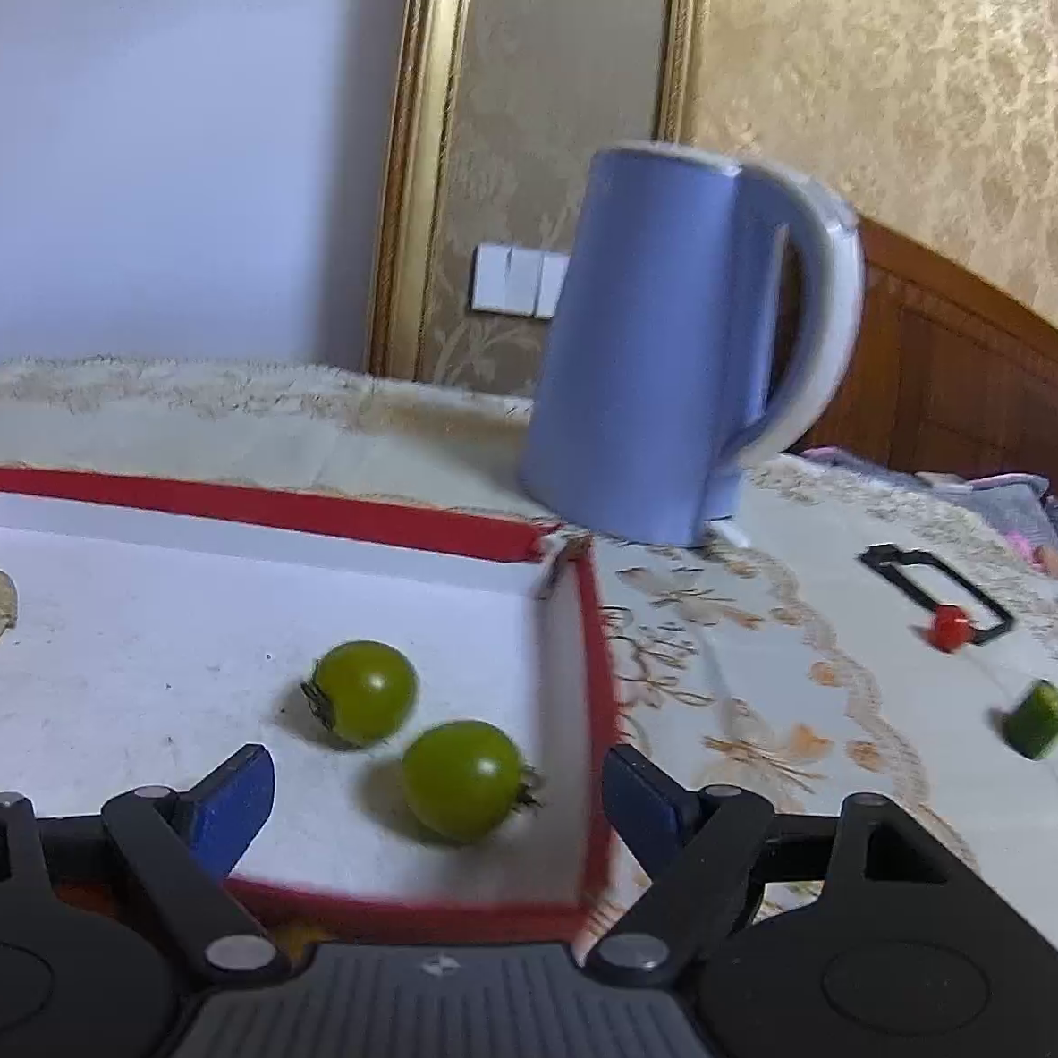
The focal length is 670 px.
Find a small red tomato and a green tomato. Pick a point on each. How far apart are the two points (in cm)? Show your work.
Small red tomato: pixel (950, 631), depth ≈ 30.6 cm
Green tomato: pixel (359, 692), depth ≈ 20.0 cm
Offset in the image plane ≈ 32.1 cm
Depth offset = 30.6 - 20.0 = 10.6 cm
Distance = √(offset in the image plane² + depth offset²) = √(32.1² + 10.6²) = 33.8 cm
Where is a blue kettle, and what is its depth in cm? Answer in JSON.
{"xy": [652, 410], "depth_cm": 34.4}
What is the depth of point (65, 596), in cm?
26.1
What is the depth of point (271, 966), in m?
0.055
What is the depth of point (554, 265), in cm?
81.0
